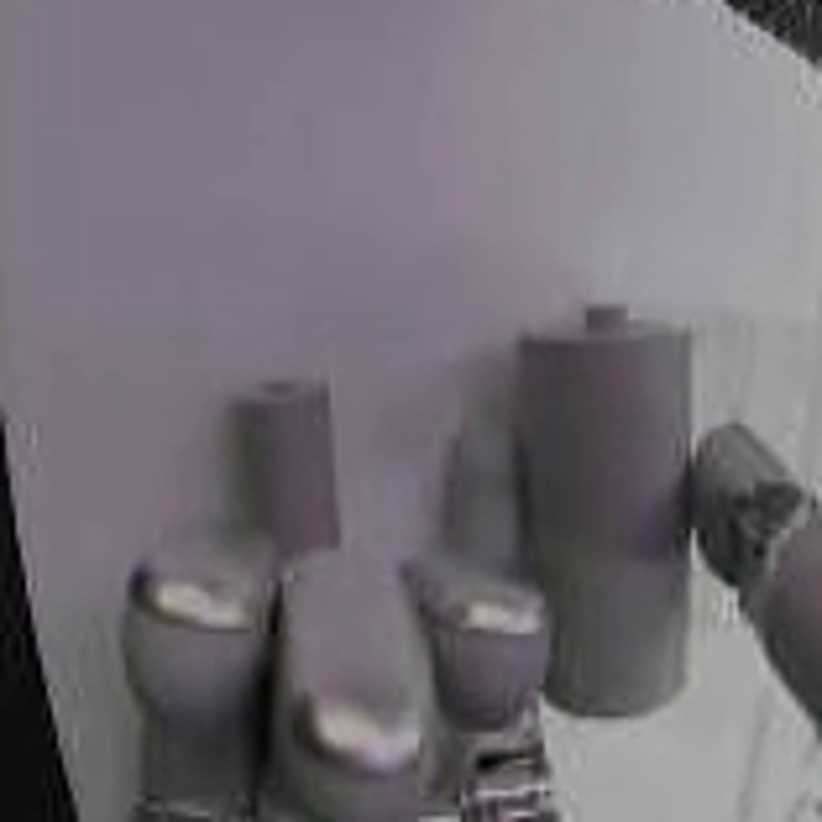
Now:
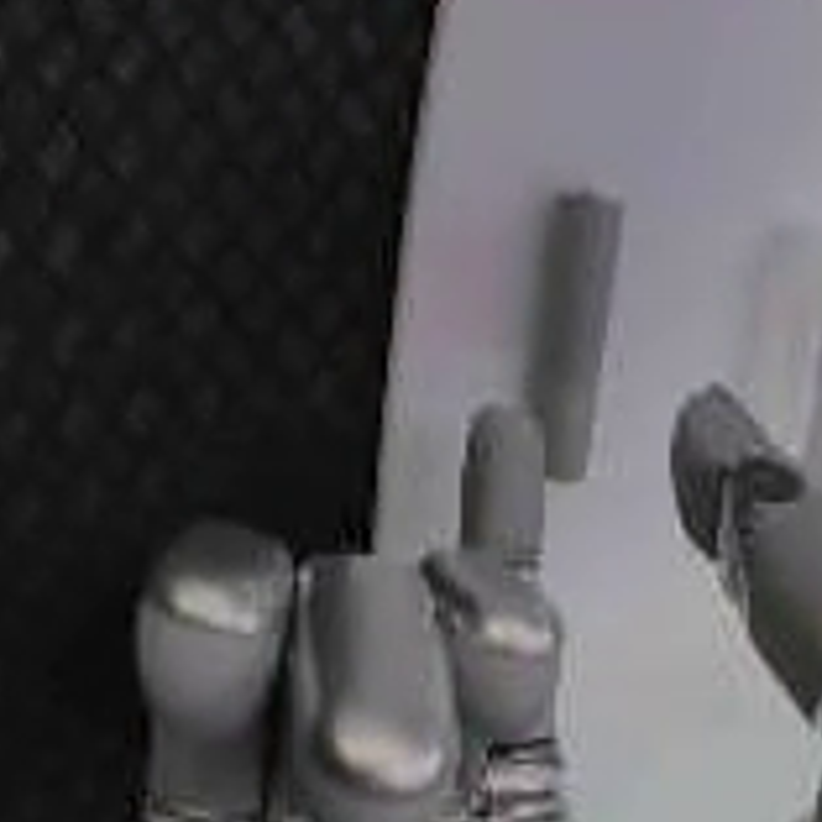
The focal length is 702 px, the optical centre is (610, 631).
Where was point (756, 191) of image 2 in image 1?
[563, 272]
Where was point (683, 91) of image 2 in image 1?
[428, 178]
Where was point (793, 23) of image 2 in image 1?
[585, 34]
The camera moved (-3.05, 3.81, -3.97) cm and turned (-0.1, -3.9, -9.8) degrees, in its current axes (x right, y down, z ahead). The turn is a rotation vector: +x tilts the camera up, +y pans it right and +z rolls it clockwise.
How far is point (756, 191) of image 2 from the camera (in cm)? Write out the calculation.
Same point in image 1: (563, 272)
Lens distortion: too large to triangulate
Estimated depth ≈ 17.8 cm
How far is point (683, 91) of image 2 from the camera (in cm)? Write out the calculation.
Same point in image 1: (428, 178)
Lens distortion: too large to triangulate
Estimated depth ≈ 15.2 cm
